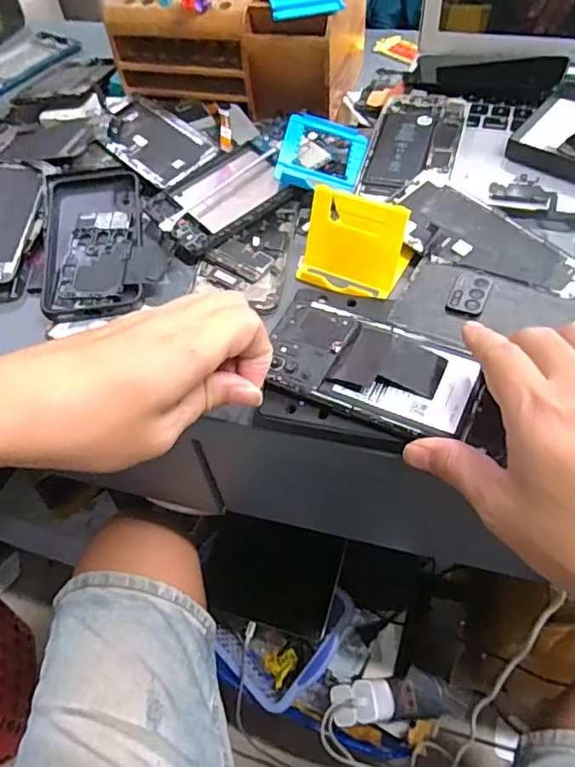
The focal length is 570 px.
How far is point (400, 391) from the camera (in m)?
0.337
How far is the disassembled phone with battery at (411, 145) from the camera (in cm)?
48.9
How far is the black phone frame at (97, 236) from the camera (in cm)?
45.0
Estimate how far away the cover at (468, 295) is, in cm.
38.2
